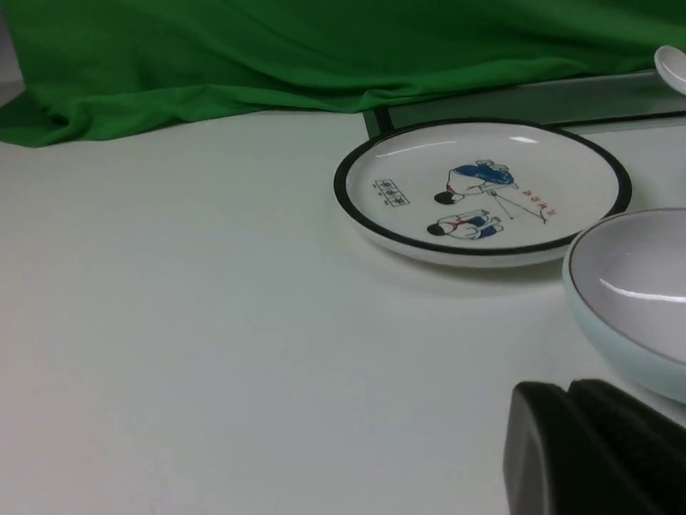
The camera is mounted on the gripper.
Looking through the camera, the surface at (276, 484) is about 268 millimetres away.
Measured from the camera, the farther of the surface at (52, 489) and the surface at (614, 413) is the surface at (52, 489).
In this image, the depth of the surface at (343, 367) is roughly 323 millimetres.
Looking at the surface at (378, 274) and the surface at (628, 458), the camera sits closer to the surface at (628, 458).
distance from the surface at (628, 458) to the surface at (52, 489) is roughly 250 millimetres
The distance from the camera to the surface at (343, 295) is 372 millimetres.
